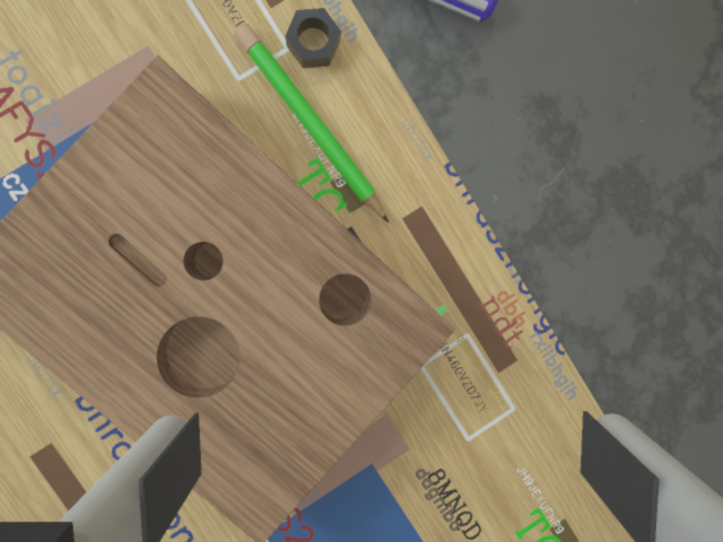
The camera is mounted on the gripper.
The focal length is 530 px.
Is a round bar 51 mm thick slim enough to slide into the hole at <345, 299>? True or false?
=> False.
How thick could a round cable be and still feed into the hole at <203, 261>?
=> 18 mm.
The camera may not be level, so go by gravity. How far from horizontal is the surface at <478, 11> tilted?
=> 67°.
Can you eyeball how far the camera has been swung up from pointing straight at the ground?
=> 5°.
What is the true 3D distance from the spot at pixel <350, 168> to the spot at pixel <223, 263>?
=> 89 mm.
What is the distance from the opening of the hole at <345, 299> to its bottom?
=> 25 mm.
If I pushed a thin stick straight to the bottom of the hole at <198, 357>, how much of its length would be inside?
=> 17 mm.
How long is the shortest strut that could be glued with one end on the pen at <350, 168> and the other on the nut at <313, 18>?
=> 10 mm.
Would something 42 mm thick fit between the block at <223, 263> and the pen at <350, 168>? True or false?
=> False.
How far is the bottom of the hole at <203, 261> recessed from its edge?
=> 23 mm.
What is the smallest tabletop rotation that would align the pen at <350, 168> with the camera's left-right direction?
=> 52°.
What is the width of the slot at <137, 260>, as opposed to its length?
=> 7 mm.
